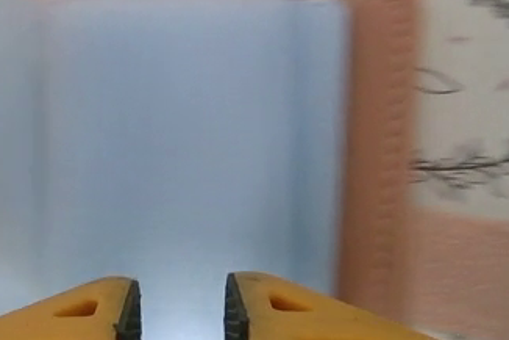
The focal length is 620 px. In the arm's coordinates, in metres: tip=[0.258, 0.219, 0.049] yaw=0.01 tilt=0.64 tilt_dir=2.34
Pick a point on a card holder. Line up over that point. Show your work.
Card holder: pixel (194, 131)
Spot straight below the gripper: (254, 252)
Error right in the picture ≈ -0.012 m
Error up in the picture ≈ 0.023 m
Picture right, in the arm's axes = (cos(yaw), sin(yaw)) = (cos(0.01), sin(0.01)) = (1.000, 0.010)
Picture up, in the arm's axes = (-sin(yaw), cos(yaw)) = (-0.010, 1.000)
Move = error right × picture right + error up × picture up = -0.012 × (1.000, 0.010) + 0.023 × (-0.010, 1.000) = (-0.012, 0.023) m
Goal = tip + move = (0.258, 0.219) + (-0.012, 0.023) = (0.246, 0.242) m
Distance to move = √((-0.012)² + 0.023²) = 0.026 m
Already lined up (within 0.02 m)? 0.026 ≥ 0.02, so no
